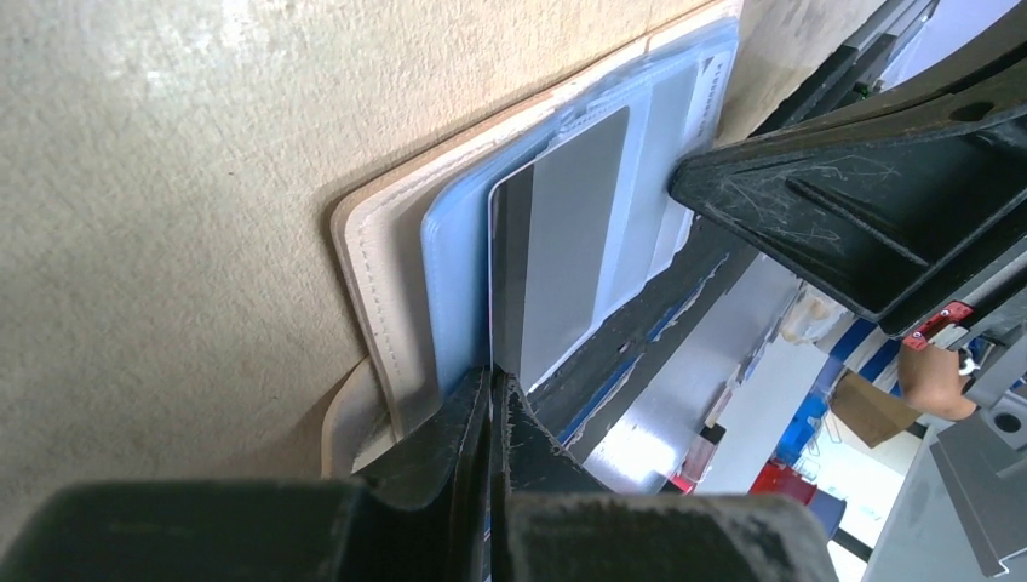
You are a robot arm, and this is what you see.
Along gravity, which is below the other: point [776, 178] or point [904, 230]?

Point [776, 178].

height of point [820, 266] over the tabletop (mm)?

60 mm.

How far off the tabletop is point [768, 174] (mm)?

35 mm.

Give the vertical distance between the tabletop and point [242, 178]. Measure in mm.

0 mm.

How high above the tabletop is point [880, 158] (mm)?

61 mm.

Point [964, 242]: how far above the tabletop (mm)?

91 mm.

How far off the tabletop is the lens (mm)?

75 mm.

